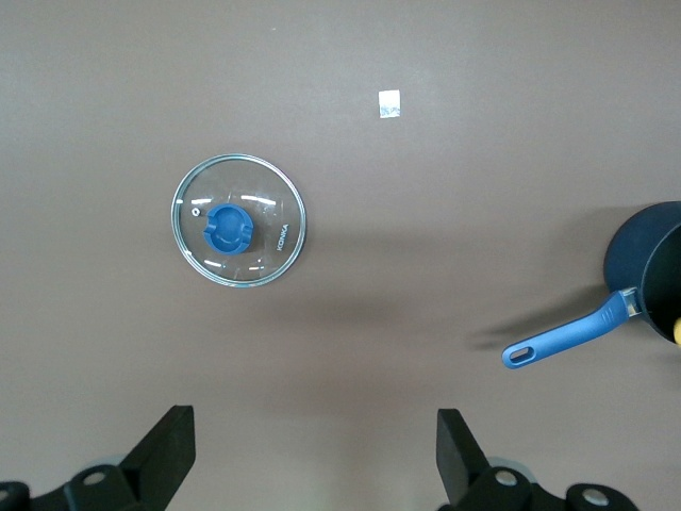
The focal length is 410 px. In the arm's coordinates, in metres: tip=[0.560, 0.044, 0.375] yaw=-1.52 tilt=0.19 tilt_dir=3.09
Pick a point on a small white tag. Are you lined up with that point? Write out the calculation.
Small white tag: at (391, 103)
Going straight down, the gripper lands at: (341, 228)
Gap right in the picture ≈ 0.062 m
Gap up in the picture ≈ 0.150 m
Picture right, in the arm's axes = (cos(yaw), sin(yaw)) = (cos(-1.52), sin(-1.52)) = (0.051, -0.999)
Picture up, in the arm's axes = (-sin(yaw), cos(yaw)) = (0.999, 0.051)
Move = gap right · picture right + gap up · picture up = 0.062 · (0.051, -0.999) + 0.150 · (0.999, 0.051) = (0.153, -0.054) m
Goal = tip + move = (0.560, 0.044) + (0.153, -0.054) = (0.713, -0.010) m
Distance to move = √(0.153² + (-0.054)²) = 0.162 m
Lined up (within 0.02 m)? 0.162 ≥ 0.02, so no
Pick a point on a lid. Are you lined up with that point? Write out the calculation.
Lid: at (239, 235)
Going straight down, the gripper lands at: (341, 228)
Gap right in the picture ≈ -0.121 m
Gap up in the picture ≈ 0.000 m
Picture right, in the arm's axes = (cos(yaw), sin(yaw)) = (cos(-1.52), sin(-1.52)) = (0.051, -0.999)
Picture up, in the arm's axes = (-sin(yaw), cos(yaw)) = (0.999, 0.051)
Move = gap right · picture right + gap up · picture up = -0.121 · (0.051, -0.999) + 0.000 · (0.999, 0.051) = (-0.006, 0.121) m
Goal = tip + move = (0.560, 0.044) + (-0.006, 0.121) = (0.554, 0.165) m
Distance to move = √((-0.006)² + 0.121²) = 0.121 m
Lined up (within 0.02 m)? 0.121 ≥ 0.02, so no
